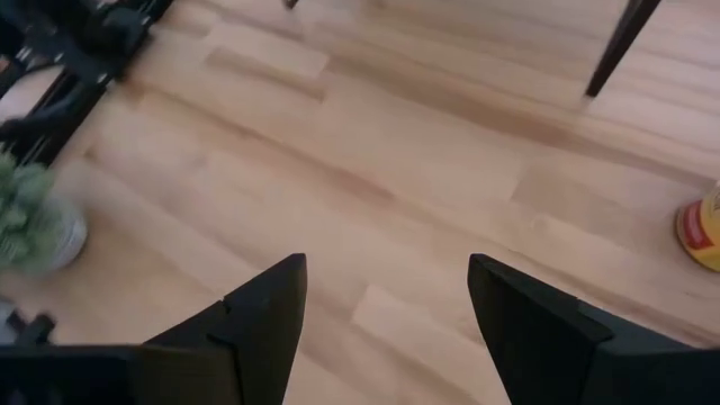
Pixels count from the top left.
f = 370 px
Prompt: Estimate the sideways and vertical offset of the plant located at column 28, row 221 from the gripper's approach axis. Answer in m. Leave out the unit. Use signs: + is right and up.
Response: (-0.357, -0.095)

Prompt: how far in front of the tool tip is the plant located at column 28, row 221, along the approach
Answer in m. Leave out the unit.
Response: 0.254

